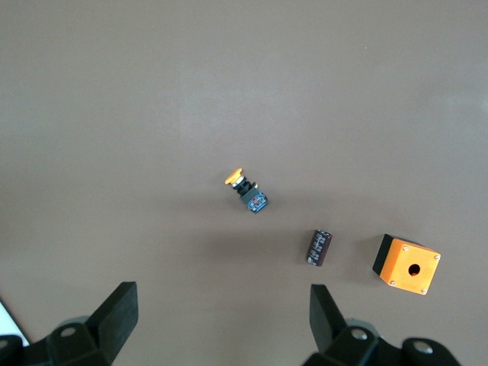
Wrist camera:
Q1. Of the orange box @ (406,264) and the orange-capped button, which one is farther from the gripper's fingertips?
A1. the orange box

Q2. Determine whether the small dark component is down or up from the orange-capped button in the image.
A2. down

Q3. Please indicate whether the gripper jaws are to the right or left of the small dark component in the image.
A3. left

